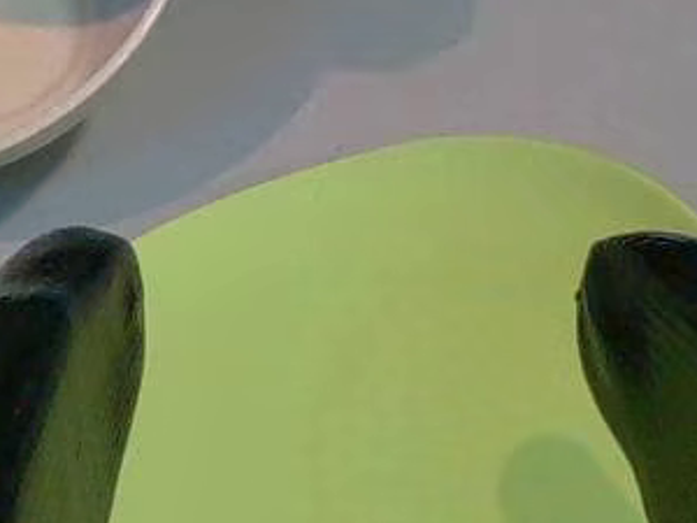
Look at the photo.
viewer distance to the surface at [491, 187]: 238 millimeters.
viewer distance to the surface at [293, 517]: 189 millimeters.
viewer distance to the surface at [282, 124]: 283 millimeters.
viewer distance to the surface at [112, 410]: 90 millimeters.
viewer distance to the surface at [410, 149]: 249 millimeters.
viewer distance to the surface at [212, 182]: 269 millimeters.
